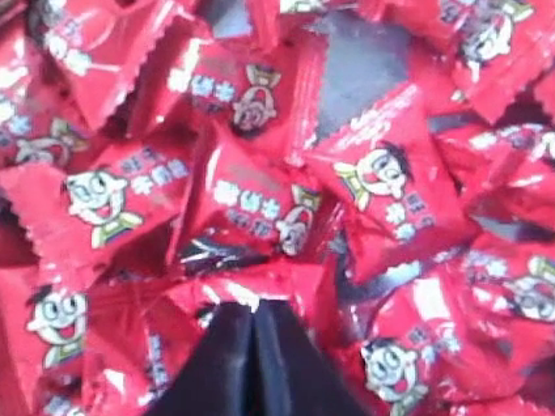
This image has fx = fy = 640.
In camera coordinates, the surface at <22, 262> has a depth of 5.1 in.
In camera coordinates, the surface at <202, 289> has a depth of 5.0 in.
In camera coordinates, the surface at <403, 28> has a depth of 5.3 in.
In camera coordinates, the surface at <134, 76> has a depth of 4.8 in.
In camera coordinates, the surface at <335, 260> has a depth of 5.3 in.
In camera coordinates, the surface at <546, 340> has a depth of 4.8 in.
